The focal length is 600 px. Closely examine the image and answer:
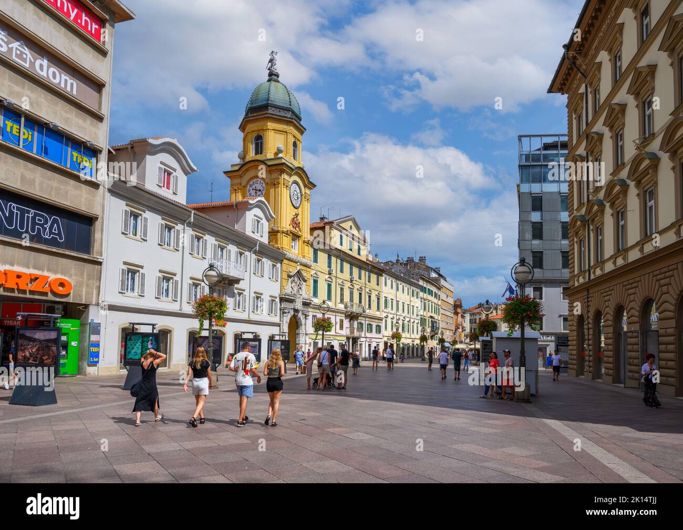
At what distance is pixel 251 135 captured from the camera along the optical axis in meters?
55.5

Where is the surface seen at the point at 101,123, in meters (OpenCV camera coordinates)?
(-11.68, -6.87, 29.00)

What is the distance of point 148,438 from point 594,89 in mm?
28536

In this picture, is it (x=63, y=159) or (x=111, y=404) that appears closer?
(x=111, y=404)

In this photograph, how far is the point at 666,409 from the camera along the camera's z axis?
1620cm

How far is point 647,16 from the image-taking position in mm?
22484

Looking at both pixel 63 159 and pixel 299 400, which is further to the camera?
pixel 63 159

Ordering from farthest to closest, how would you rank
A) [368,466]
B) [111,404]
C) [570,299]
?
[570,299], [111,404], [368,466]

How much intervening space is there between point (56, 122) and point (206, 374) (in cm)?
1861

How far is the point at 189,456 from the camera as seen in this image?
8.94m

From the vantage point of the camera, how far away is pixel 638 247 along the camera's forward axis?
23.0 m

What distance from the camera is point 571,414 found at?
1516 centimetres

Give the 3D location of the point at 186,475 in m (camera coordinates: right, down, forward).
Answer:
(-2.00, 2.71, 7.69)

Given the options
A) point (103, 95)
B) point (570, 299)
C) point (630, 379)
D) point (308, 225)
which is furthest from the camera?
point (308, 225)

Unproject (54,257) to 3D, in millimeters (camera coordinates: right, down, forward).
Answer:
(-12290, -304, 25484)

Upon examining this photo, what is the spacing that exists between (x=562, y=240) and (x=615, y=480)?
5666 cm

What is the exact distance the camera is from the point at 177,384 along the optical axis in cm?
2398

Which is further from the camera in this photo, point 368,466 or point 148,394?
point 148,394

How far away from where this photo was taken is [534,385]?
66.8ft

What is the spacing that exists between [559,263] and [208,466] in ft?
189

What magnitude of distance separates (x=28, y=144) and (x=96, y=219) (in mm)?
4739

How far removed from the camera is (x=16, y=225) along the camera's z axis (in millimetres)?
23766

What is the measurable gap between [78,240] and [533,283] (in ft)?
150
